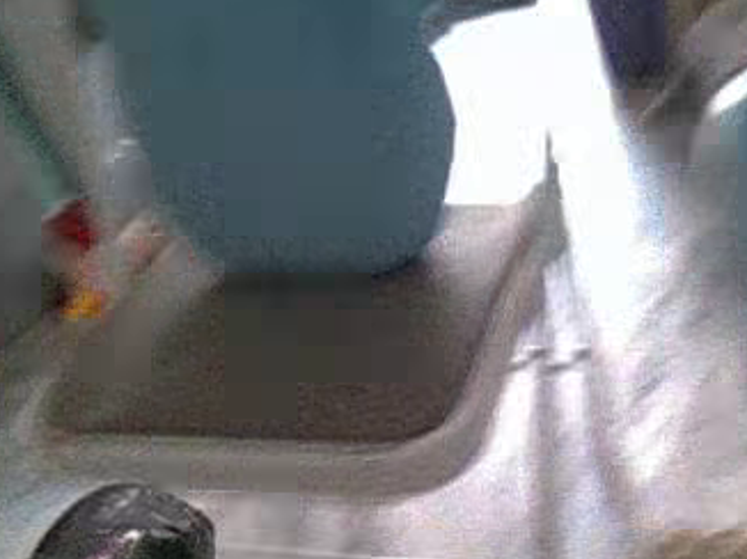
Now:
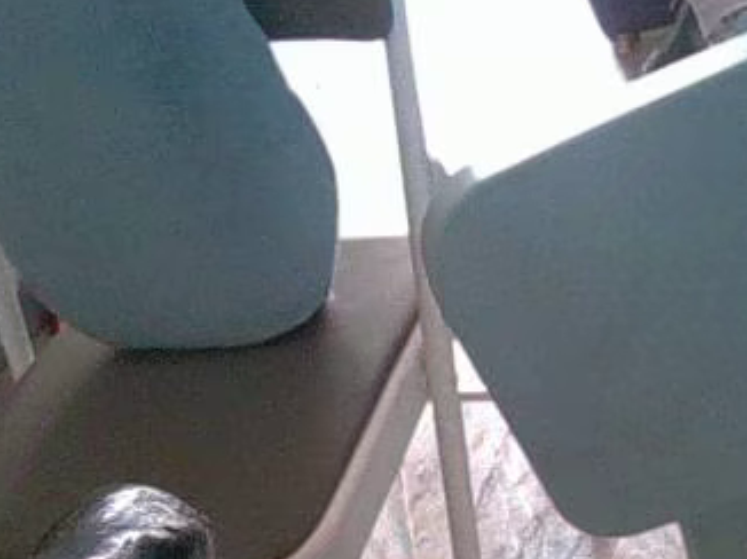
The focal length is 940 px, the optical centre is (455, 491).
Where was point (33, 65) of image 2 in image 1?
[204, 0]
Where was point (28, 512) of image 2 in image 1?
[154, 407]
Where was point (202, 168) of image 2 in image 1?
[351, 103]
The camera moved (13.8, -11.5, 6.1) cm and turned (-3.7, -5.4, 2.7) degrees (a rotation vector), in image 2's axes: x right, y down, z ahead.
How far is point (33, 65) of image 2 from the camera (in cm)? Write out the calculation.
Same point in image 1: (204, 0)
Lens distortion: small
Corrected for the turn = (204, 0) rotated by (3.7, 5.4, -2.7) degrees = (265, -57)
Parallax in x = 265 - 33 = 232 px
Pixels from centre = 265 - 455 = -190 px
Depth = (focal length * move right - pixels from centre * move ahead) / parallax = (940 * 13.8 - (-190) * 6.1) / 232 = (12972 - (-1159)) / 232 = 14131 / 232 = 60.9 cm
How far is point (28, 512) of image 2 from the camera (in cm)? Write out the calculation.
Same point in image 1: (154, 407)
Lens distortion: small
Corrected for the turn = (154, 407) rotated by (3.7, 5.4, -2.7) degrees = (242, 360)
Parallax in x = 242 - 28 = 214 px
Pixels from centre = 242 - 455 = -213 px
Depth = (focal length * move right - pixels from centre * move ahead) / parallax = (940 * 13.8 - (-213) * 6.1) / 214 = (12972 - (-1299.3)) / 214 = 14271.3 / 214 = 66.7 cm
